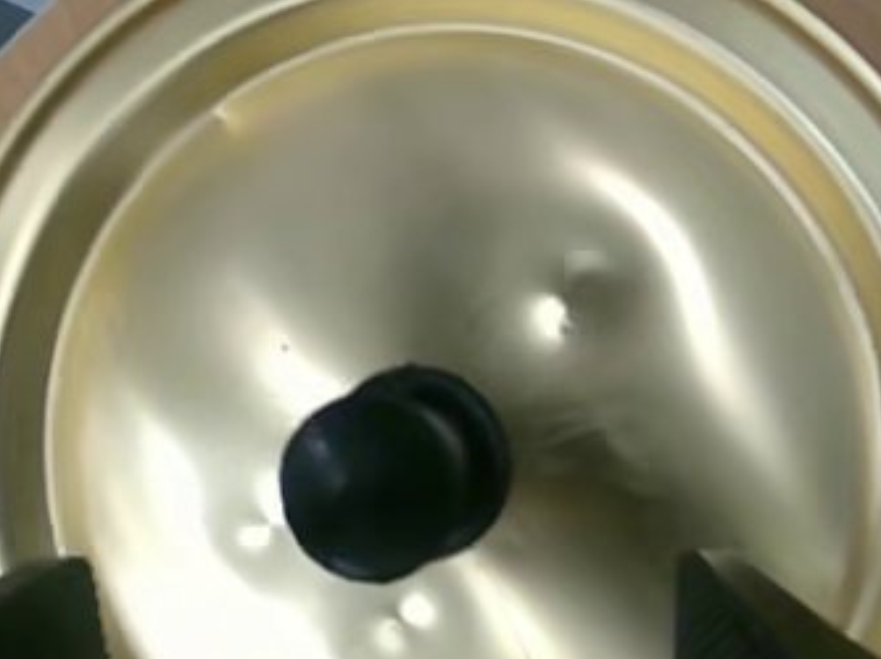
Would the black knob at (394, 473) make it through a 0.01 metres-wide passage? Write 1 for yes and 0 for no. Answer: 0
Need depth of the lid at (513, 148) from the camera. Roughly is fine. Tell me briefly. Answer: The camera sees the lid at (513, 148) at a depth of 0.16 metres.
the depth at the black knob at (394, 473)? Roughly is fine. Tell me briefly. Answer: In camera coordinates, the black knob at (394, 473) has a depth of 0.13 metres.
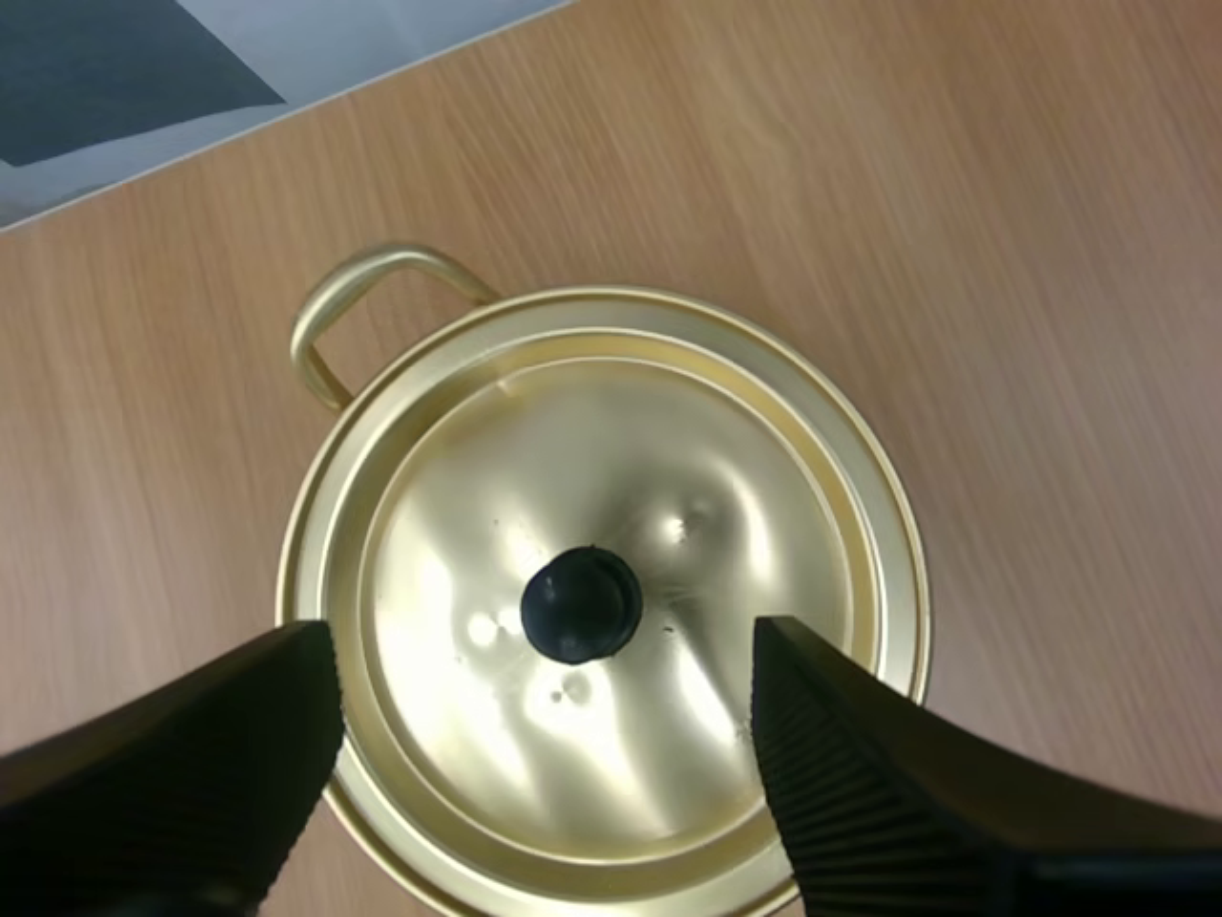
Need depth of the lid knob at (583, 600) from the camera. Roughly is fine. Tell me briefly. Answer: The camera sees the lid knob at (583, 600) at a depth of 0.16 metres.
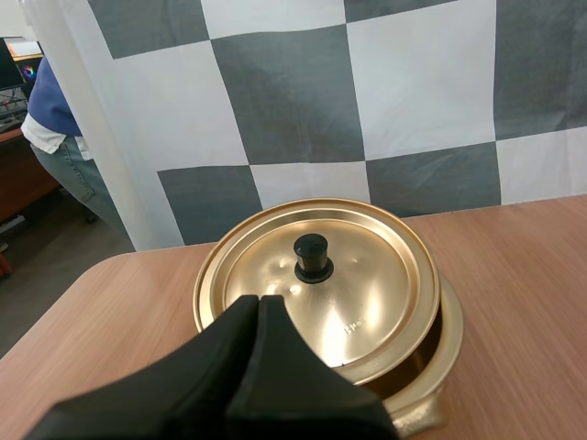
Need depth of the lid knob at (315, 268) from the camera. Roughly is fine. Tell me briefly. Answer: The camera sees the lid knob at (315, 268) at a depth of 0.24 metres.
